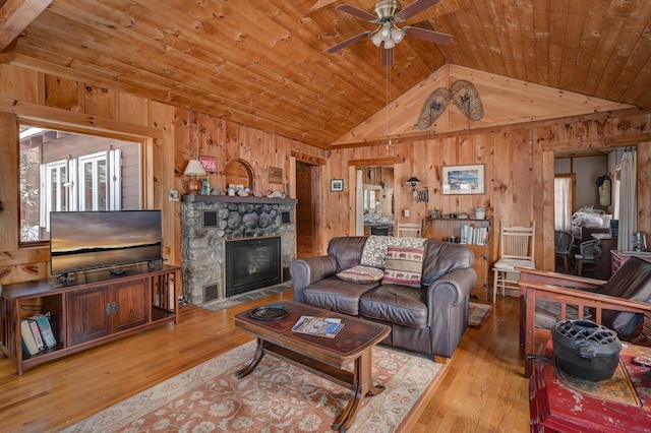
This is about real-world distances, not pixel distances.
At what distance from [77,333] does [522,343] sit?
3.92 m

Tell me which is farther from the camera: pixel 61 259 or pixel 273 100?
pixel 273 100

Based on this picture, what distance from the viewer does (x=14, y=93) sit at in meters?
2.84

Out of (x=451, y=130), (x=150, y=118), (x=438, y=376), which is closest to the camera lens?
(x=438, y=376)

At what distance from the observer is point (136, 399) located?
2129 millimetres

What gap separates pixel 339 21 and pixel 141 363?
3861 millimetres

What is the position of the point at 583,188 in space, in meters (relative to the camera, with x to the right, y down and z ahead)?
(6.38, -0.69, 7.91)

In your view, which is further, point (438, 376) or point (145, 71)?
point (145, 71)

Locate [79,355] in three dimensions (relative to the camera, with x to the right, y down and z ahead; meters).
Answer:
(-2.15, 1.21, 2.80)

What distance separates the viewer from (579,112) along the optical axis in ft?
14.7

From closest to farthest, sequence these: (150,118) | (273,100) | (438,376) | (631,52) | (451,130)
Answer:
(438,376) < (631,52) < (150,118) < (273,100) < (451,130)

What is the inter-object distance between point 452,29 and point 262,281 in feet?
14.4

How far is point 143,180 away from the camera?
3.92 m

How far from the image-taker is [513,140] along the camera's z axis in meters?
4.96

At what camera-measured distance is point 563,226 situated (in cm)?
784

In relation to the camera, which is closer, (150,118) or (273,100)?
(150,118)

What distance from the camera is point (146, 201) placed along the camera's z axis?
3.91 meters

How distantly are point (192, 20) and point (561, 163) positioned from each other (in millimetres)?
8988

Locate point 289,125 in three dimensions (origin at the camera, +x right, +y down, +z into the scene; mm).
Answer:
(-613, -1545, 5430)

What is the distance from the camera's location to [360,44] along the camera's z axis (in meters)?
4.02

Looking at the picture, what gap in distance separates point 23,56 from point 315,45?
2.79 m

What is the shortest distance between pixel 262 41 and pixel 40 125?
2.33 meters

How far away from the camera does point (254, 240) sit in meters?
4.93
